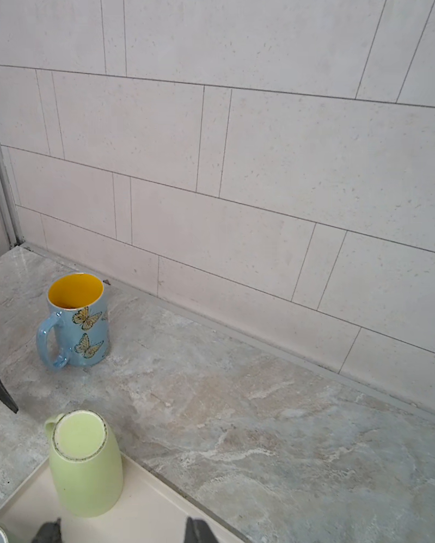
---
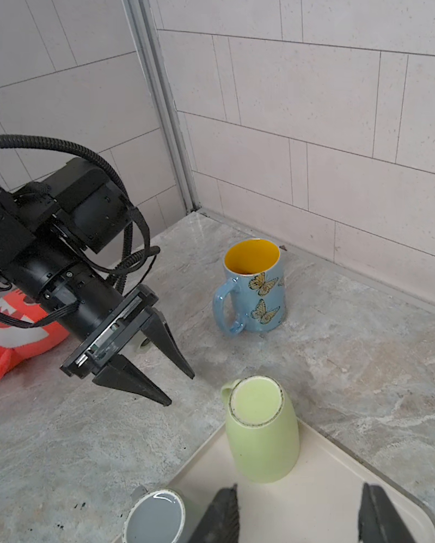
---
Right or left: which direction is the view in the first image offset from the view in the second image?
Right.

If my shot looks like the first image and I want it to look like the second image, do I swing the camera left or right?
Left.

